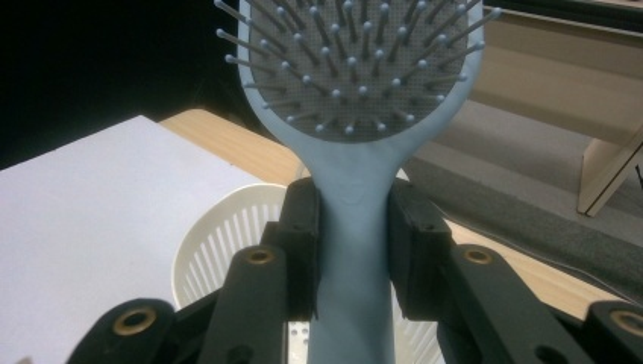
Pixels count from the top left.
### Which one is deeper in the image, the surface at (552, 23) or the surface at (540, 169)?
surface at (540, 169)

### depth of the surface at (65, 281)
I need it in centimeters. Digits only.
28.7

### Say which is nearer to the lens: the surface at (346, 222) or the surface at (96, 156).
surface at (346, 222)

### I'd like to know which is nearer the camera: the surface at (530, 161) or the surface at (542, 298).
surface at (542, 298)

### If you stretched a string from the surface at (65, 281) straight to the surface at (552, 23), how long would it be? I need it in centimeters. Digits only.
157.0

